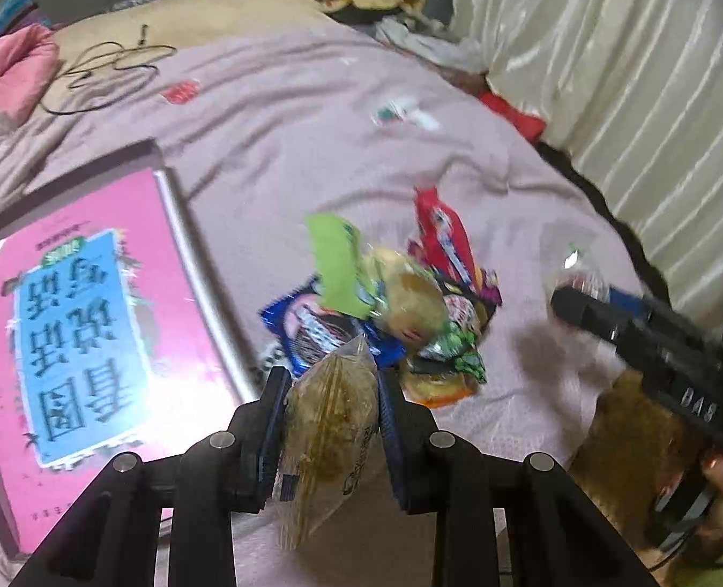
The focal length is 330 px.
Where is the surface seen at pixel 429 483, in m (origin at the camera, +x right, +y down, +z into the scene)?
(0.017, 0.046, 0.069)

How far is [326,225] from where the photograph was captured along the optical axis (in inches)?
7.95

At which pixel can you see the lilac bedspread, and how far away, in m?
(289, 113), 0.337 m

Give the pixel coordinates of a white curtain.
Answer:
[611, 59]

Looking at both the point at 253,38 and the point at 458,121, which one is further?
the point at 253,38

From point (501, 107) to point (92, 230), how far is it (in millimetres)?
1479

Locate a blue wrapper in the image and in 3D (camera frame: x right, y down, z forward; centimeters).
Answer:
(300, 325), at (-3.6, 1.9, 19.4)

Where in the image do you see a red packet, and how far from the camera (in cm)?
(442, 231), 21.2 cm

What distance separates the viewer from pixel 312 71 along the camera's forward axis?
1.339 feet

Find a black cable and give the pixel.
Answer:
(107, 69)

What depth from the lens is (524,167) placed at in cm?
36.8

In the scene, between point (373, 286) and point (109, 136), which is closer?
point (373, 286)

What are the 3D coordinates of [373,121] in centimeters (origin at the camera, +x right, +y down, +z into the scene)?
(1.7, -20.5, 35.7)

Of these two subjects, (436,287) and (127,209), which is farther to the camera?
(127,209)

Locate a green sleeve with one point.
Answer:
(718,569)

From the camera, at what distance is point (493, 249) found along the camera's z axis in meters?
0.29

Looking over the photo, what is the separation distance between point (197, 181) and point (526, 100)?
4.991 feet

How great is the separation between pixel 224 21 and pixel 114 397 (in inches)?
35.33

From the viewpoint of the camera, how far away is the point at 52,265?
187mm

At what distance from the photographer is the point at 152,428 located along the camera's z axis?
0.524ft

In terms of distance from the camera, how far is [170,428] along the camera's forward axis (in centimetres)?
16.3

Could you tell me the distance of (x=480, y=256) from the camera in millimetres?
282

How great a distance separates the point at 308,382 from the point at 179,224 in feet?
0.65
